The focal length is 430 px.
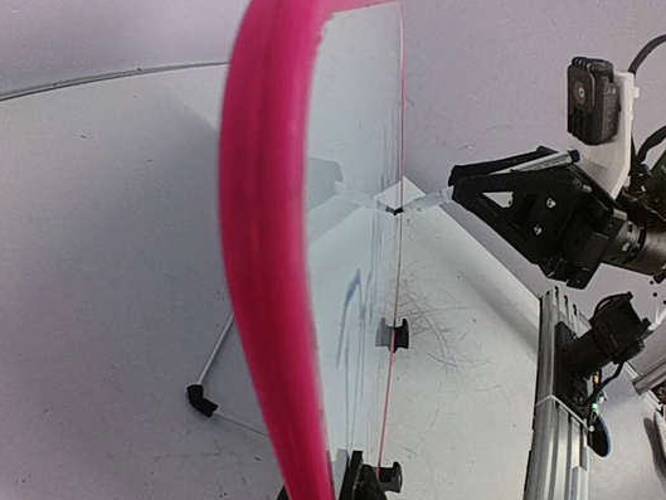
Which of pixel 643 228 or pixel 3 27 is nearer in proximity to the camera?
pixel 643 228

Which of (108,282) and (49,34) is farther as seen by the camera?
(49,34)

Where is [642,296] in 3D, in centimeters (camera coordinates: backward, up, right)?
(-48.7, -6.1, 43.1)

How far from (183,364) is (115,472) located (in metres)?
0.100

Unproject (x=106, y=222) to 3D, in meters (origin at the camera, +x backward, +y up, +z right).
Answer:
(-0.346, 0.026, -0.202)

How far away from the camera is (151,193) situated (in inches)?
15.82

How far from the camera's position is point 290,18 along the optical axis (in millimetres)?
36

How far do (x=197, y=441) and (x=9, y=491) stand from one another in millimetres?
133

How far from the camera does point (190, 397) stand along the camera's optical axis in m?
0.282

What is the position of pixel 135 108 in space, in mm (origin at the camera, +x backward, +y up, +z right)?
(-482, 179, -248)

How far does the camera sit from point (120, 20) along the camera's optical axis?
46.6cm

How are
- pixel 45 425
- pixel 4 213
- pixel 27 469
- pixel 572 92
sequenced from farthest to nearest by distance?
1. pixel 4 213
2. pixel 572 92
3. pixel 45 425
4. pixel 27 469

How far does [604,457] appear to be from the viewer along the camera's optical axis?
0.495 metres

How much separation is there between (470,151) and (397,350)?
1.448 feet

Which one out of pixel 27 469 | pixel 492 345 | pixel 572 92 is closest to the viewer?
pixel 27 469

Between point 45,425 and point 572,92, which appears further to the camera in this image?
point 572,92

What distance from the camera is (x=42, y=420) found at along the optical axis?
21.2cm

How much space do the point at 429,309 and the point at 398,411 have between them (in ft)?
0.559

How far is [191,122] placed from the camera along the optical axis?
0.526m

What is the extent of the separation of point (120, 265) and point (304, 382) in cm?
33.2

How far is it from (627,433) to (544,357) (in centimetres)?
24.9

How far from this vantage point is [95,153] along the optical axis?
15.51 inches

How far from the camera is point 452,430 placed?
0.394 metres
